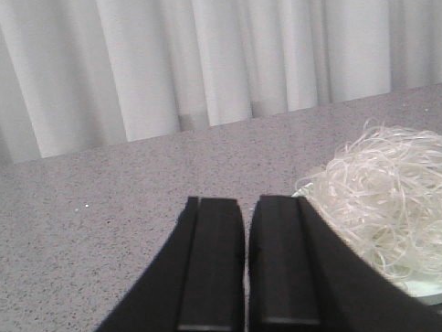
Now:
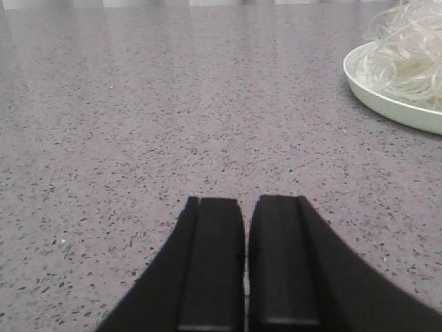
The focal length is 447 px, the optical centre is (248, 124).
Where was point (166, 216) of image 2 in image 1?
out of view
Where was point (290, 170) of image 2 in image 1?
out of view
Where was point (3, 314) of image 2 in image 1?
out of view
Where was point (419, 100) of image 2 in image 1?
hidden
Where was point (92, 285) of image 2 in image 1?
out of view
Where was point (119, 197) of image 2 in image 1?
out of view
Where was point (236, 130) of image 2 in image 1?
out of view
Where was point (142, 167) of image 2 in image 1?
out of view
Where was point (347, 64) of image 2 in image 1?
hidden
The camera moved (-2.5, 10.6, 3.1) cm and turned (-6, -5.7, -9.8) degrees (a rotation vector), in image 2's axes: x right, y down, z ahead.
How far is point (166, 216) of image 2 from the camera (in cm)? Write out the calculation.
Same point in image 1: out of view, so can't triangulate
Depth ≈ 23.4 cm
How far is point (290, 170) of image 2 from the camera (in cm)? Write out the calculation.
Same point in image 1: out of view, so can't triangulate
Depth ≈ 26.9 cm
